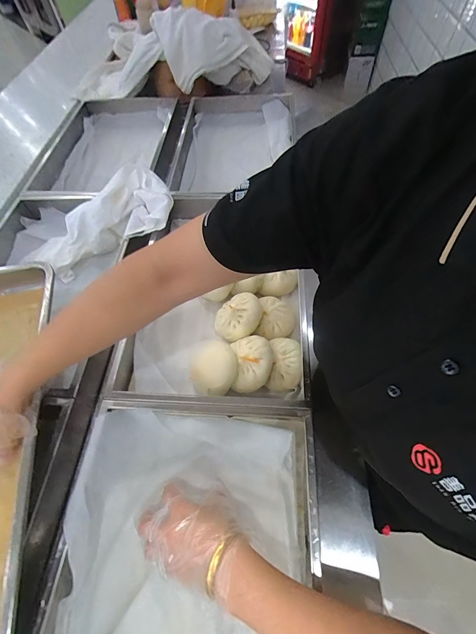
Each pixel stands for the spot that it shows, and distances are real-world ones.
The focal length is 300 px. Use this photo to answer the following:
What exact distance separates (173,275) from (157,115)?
86.5 cm

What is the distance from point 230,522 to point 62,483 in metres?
0.26

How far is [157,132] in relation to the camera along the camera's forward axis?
37.67 inches

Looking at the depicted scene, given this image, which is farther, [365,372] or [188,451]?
[188,451]

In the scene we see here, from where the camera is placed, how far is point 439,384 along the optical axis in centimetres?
19.7

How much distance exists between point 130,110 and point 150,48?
0.661 ft

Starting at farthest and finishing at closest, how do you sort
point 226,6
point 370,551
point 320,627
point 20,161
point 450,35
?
point 450,35 > point 226,6 > point 20,161 > point 370,551 > point 320,627

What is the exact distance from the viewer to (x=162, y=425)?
464 mm

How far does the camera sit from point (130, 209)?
0.64m

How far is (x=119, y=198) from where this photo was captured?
0.63 metres

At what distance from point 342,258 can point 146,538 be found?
1.232ft

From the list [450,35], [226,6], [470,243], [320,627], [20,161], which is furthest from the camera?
[450,35]

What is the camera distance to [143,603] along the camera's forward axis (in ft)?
1.19

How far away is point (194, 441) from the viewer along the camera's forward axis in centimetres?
46.0

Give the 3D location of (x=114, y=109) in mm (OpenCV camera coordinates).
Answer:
(-374, -630, 907)

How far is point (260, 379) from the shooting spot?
1.545ft

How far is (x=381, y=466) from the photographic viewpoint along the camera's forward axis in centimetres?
27.1

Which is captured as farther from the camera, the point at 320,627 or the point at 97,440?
the point at 97,440

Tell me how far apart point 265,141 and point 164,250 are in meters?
0.77

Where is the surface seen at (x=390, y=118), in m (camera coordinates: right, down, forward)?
(0.097, -0.126, 0.190)

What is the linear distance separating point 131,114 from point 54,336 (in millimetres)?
891

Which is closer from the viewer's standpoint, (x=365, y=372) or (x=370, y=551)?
(x=365, y=372)

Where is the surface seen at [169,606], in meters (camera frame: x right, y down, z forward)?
(-0.083, 0.352, 0.363)
